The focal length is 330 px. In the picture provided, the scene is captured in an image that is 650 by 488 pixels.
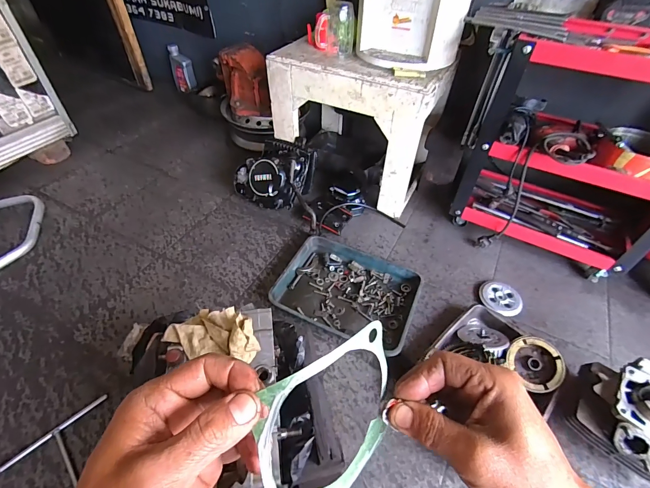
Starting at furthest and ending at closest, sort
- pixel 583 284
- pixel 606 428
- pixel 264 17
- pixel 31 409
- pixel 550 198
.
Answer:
pixel 264 17 → pixel 550 198 → pixel 583 284 → pixel 31 409 → pixel 606 428

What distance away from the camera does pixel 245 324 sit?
0.49 metres

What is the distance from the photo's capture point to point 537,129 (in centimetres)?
86.2

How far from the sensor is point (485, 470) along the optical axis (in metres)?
0.20

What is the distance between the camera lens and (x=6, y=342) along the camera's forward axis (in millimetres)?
789

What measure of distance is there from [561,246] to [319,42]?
2.965ft

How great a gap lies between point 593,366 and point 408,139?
0.68 meters

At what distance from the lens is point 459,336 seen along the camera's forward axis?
0.80 meters

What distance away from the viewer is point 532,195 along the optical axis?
3.602 ft

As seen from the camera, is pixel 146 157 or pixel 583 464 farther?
pixel 146 157

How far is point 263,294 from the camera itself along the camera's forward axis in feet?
2.97

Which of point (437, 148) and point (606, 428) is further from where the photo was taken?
point (437, 148)

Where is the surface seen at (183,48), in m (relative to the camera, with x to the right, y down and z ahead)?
(-0.645, -0.894, 1.526)

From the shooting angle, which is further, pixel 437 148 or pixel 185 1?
pixel 185 1

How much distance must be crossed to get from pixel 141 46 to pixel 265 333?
5.350 feet

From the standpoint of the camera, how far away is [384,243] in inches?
41.29

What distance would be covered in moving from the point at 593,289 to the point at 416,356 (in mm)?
578

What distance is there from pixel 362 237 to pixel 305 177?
273mm

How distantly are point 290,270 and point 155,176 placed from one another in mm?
686

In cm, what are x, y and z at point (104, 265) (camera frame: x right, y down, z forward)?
(-62.6, 6.2, 94.9)

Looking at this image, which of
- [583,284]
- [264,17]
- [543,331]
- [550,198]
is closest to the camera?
[543,331]

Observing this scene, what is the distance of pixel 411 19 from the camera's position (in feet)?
2.85

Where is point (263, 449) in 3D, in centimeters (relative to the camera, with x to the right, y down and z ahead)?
(-3.5, 11.7, 19.0)
